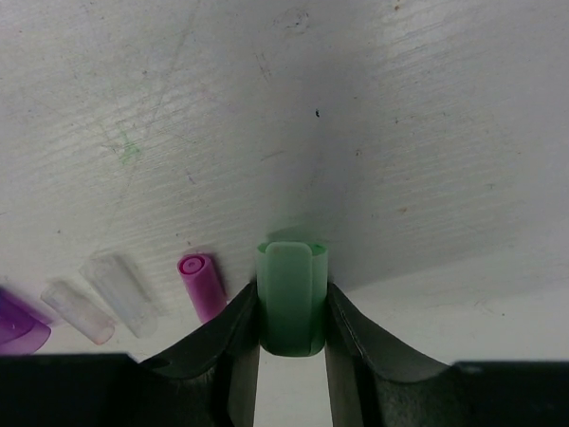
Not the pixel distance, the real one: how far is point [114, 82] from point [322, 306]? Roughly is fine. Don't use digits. Nine centimetres
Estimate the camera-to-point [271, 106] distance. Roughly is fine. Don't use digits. Ten centimetres
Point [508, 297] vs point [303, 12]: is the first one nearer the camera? No
